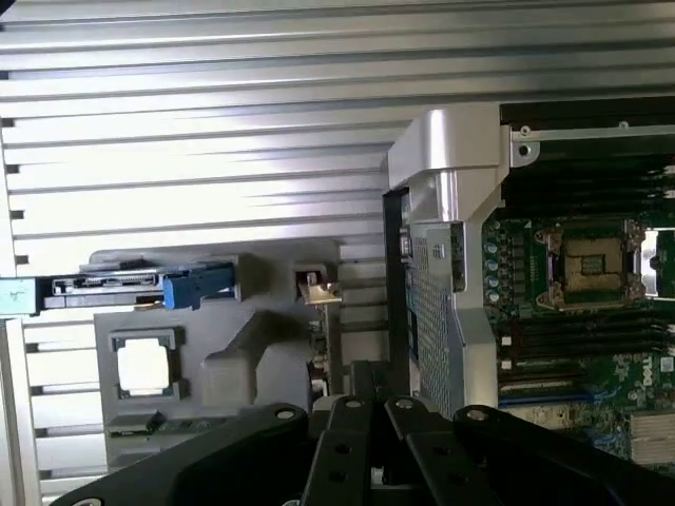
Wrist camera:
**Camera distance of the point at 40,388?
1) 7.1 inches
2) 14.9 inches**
2

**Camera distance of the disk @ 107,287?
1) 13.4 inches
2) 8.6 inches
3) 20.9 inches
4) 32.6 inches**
2

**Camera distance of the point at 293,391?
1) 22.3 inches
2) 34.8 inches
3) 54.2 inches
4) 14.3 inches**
4

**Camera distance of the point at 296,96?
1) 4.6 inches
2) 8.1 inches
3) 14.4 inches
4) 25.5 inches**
3

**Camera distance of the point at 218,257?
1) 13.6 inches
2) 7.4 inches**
1

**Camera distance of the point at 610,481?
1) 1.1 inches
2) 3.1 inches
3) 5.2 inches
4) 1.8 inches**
2

